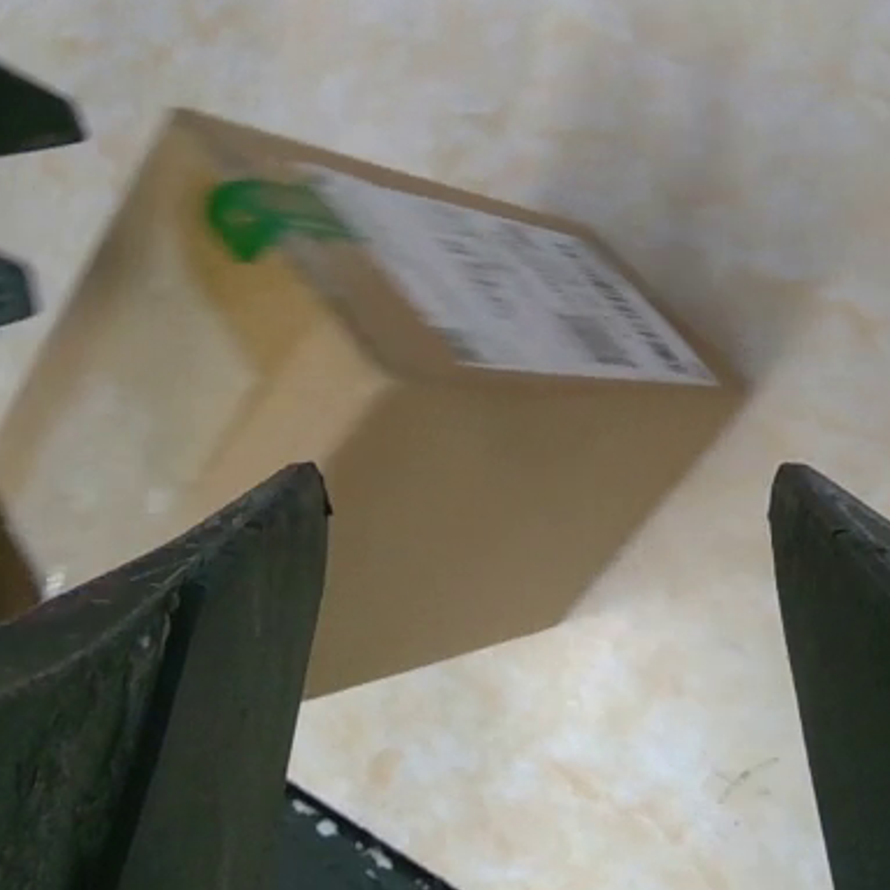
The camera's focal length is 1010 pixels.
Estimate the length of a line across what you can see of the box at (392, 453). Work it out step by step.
Actual span ≈ 19.2 cm
Edges: (43, 351), (638, 526)
Apparent span = √((638 - 43)² + (526 - 351)²) = 620 px
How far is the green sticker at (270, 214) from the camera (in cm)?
23.0
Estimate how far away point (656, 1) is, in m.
0.371
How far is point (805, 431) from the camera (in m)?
0.332
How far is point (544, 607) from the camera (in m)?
0.352
